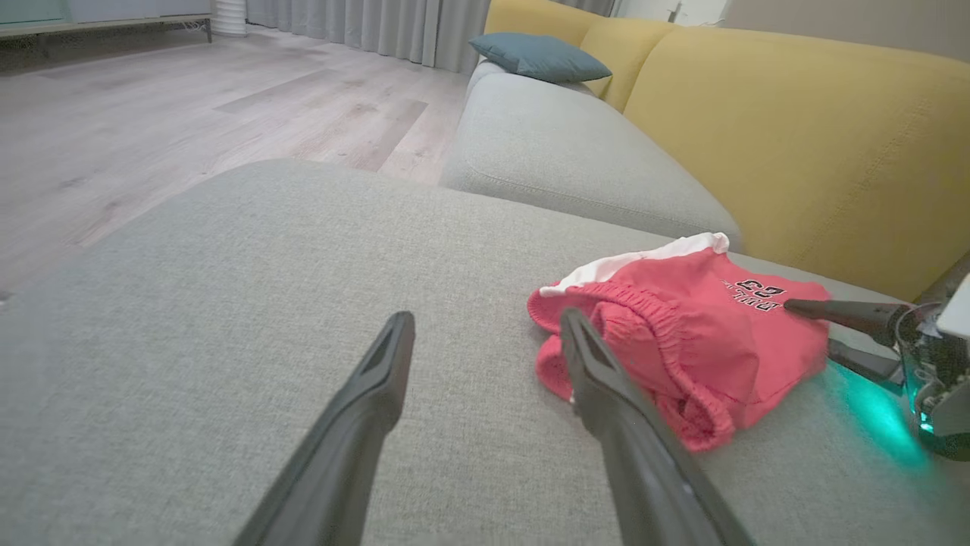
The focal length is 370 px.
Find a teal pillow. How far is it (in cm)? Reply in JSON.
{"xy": [540, 58], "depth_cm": 150.5}
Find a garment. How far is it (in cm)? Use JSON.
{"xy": [699, 331], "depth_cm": 19.4}
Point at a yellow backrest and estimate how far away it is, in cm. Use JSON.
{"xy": [813, 126], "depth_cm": 61.9}
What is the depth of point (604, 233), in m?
0.418
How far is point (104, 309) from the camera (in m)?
0.209
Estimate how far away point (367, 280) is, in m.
0.263
